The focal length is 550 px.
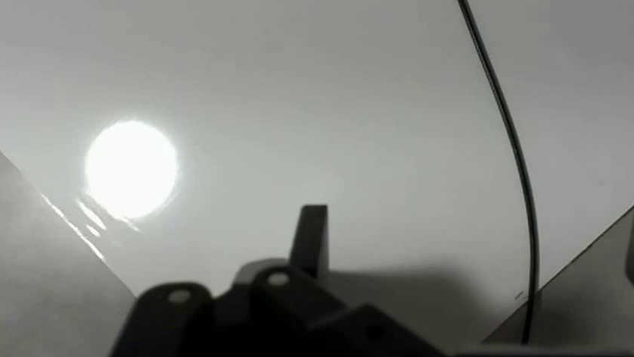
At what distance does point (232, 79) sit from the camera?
39.6cm

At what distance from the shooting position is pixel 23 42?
435 mm

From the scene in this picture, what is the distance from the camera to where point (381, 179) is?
376 mm

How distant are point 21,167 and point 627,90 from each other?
1.422 feet

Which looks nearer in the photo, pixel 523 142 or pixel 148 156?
pixel 523 142

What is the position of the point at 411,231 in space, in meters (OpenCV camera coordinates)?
(0.064, 0.036, 0.375)

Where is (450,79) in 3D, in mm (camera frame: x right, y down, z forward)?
(88, -65, 357)

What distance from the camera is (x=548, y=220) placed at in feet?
1.147

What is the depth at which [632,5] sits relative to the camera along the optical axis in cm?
32.4

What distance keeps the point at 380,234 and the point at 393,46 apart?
0.419 ft

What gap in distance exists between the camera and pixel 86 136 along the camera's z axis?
430mm

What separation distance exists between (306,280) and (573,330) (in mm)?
302

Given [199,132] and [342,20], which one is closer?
[342,20]

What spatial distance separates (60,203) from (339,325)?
0.398 meters

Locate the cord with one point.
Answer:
[494, 88]

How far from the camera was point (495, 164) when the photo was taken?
0.355 metres

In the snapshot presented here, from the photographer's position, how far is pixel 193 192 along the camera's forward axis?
0.413 meters

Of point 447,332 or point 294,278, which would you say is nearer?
point 294,278
